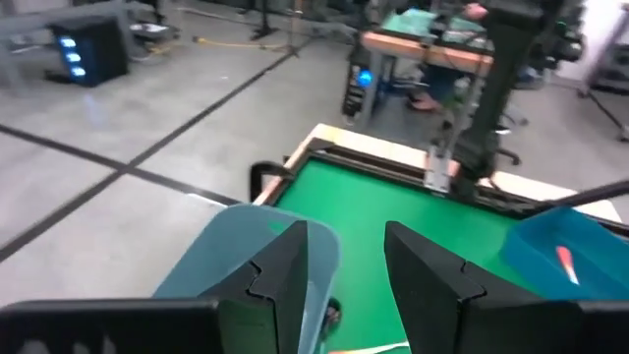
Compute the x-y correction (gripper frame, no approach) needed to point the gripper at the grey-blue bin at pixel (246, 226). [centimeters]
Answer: Shift 11.8 cm left and 17.2 cm down.
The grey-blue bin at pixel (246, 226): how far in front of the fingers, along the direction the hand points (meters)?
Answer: Still 0.325 m.
